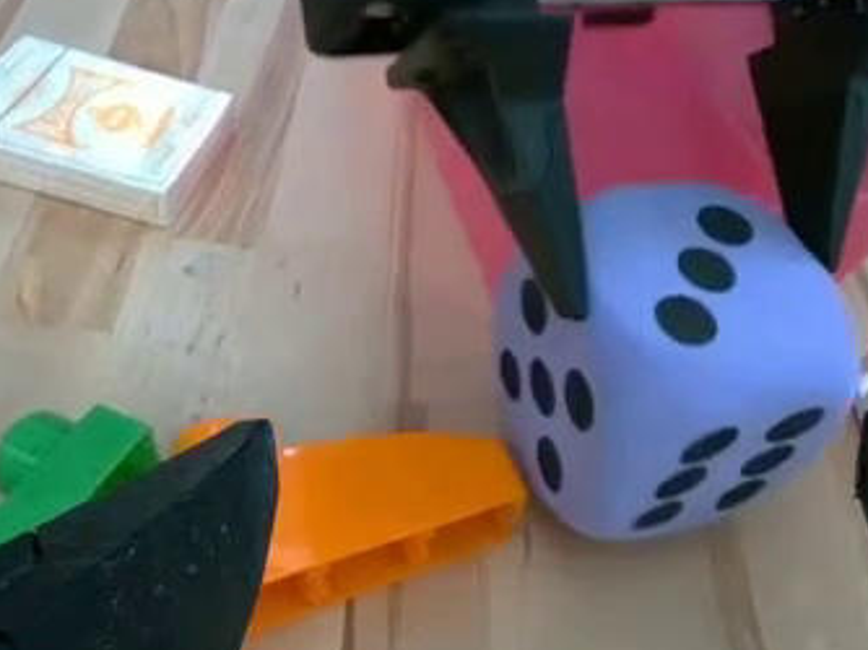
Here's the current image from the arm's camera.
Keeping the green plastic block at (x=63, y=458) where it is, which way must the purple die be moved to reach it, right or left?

left

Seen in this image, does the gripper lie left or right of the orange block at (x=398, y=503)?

right

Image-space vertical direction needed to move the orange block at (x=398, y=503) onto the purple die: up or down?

up

